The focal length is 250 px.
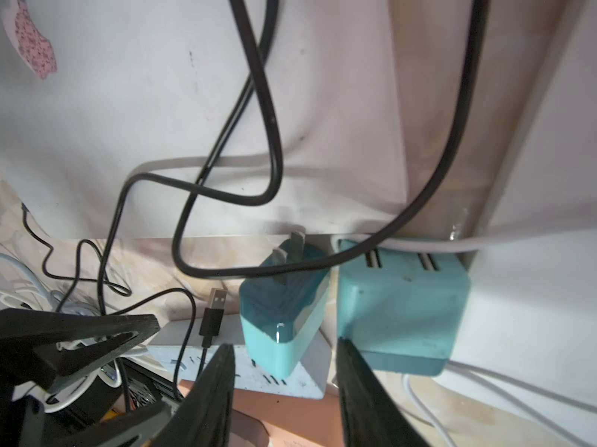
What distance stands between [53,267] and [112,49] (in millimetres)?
340

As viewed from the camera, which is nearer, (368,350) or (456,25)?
(456,25)

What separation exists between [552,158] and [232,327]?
0.568 ft

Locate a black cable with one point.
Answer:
[322,265]

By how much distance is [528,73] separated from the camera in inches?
2.67

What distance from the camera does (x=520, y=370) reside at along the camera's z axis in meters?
0.104

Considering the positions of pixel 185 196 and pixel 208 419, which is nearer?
pixel 208 419

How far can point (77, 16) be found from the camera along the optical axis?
0.094 metres

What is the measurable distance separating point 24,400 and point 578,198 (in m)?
0.263

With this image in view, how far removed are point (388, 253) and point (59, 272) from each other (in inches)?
15.90

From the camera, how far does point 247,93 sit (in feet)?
0.278

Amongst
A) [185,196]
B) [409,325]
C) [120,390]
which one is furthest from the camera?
[120,390]

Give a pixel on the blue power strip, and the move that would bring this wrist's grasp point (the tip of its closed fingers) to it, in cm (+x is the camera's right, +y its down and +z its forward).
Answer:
[311,374], offset (1.2, 3.0, 4.5)

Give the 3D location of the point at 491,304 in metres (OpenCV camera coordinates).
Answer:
(0.069, 0.027, 0.095)

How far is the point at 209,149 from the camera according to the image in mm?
104

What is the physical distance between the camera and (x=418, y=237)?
0.339 ft

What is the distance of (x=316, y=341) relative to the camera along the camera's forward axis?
15.3 centimetres

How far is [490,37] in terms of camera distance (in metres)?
0.067

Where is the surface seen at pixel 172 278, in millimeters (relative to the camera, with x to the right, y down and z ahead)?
(-104, 42, 200)

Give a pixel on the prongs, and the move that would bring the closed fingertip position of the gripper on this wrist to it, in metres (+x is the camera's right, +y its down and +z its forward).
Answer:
(297, 238), offset (0.004, -0.042, 0.011)
